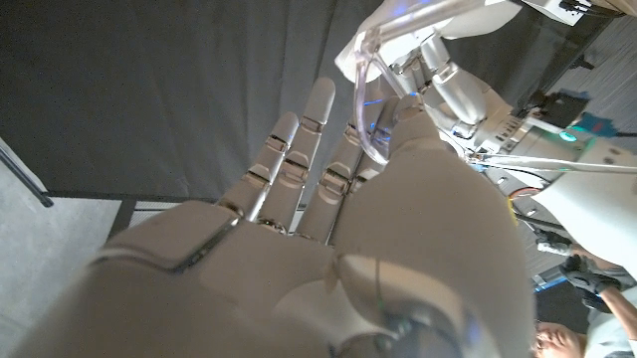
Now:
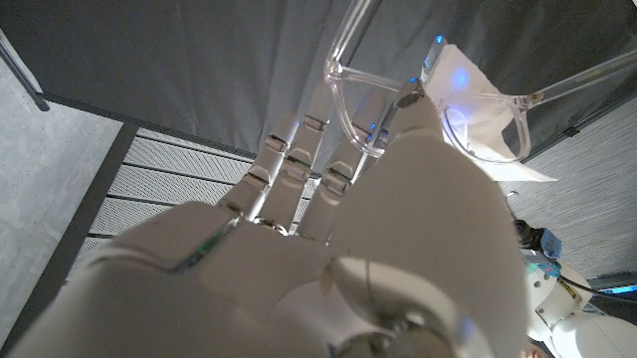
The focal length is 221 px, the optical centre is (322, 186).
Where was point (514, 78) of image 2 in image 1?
hidden
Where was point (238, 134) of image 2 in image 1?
[226, 185]
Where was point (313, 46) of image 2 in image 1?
[276, 98]
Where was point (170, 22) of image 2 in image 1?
[153, 107]
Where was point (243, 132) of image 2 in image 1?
[230, 181]
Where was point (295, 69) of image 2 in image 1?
[265, 119]
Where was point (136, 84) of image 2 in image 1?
[130, 163]
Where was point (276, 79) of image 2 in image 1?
[251, 131]
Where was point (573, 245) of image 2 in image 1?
hidden
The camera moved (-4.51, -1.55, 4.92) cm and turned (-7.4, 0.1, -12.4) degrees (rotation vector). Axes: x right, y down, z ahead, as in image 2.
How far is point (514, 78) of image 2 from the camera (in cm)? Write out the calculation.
Same point in image 1: hidden, so can't triangulate
Depth by eye ≈ 59.6 cm
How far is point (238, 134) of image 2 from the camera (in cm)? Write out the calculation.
Same point in image 1: (226, 185)
Lens distortion: small
Without the rotation = (226, 185) rotated by (7.4, -0.1, 12.4) degrees = (230, 135)
Parallax in x = 230 - 238 = -8 px, too small to triangulate
Depth by eye ≈ 74.4 cm
